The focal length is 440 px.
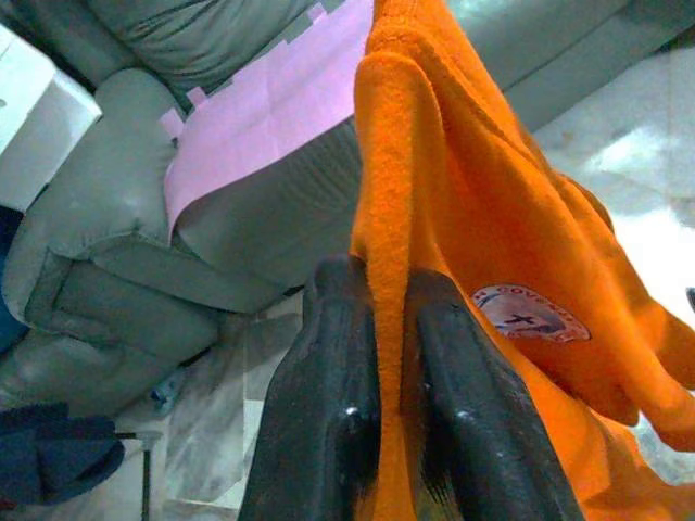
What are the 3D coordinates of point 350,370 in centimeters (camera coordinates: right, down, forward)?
(0.0, 1.5, 6.1)

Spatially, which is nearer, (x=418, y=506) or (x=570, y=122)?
(x=418, y=506)

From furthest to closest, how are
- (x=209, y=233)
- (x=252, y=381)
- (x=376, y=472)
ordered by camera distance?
(x=252, y=381) → (x=209, y=233) → (x=376, y=472)

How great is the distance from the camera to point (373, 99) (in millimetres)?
81

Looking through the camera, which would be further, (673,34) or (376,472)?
(673,34)

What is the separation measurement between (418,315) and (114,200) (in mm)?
856

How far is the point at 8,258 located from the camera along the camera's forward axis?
2.799ft

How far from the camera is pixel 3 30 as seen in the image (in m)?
0.766

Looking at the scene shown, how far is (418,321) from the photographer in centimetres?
7.1

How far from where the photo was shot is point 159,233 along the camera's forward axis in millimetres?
805

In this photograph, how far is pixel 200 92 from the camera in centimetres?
101.6

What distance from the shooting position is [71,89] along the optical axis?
0.850m

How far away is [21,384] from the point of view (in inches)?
38.81

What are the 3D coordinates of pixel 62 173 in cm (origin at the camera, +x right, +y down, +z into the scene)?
(-57.6, -17.9, 87.4)

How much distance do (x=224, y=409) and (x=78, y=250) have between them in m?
0.549

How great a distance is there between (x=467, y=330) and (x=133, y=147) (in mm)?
954

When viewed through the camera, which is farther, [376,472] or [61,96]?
[61,96]

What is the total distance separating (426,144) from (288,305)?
1072 mm

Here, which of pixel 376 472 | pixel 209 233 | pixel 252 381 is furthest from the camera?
pixel 252 381

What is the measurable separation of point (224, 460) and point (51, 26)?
1.036 m

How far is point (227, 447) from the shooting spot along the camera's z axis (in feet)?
3.530

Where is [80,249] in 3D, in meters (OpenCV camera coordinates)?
(-0.500, -0.025, 0.812)

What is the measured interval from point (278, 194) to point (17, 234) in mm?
533
